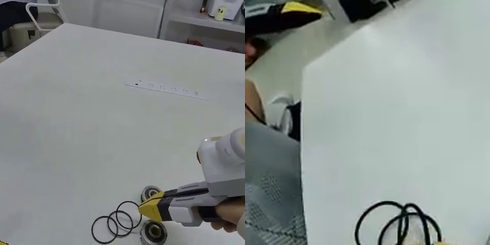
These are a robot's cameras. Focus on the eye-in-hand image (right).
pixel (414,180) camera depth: 19 cm
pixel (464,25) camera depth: 33 cm
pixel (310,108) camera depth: 39 cm
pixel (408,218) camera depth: 17 cm
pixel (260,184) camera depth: 26 cm
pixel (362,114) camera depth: 30 cm
